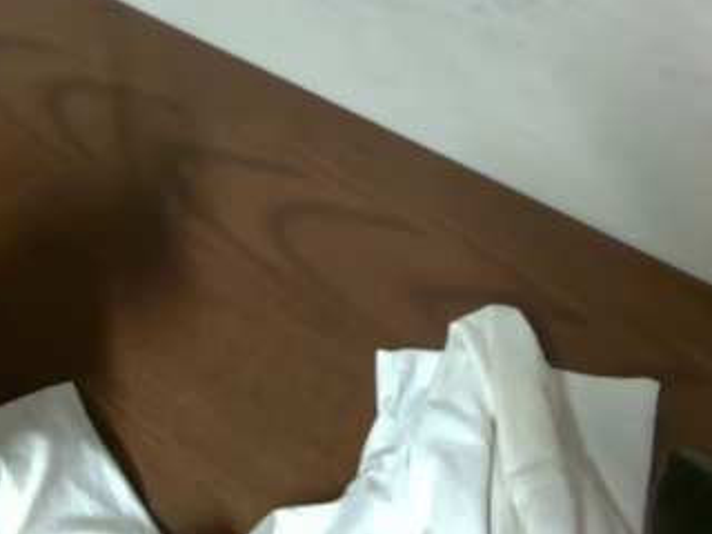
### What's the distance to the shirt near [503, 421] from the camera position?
37.6 centimetres

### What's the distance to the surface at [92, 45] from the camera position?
54.1 centimetres

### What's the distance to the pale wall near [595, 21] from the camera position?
37.1 centimetres

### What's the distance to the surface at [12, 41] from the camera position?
53.8 centimetres

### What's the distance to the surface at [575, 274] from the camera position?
47.2 centimetres

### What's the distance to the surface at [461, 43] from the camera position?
42.5 centimetres

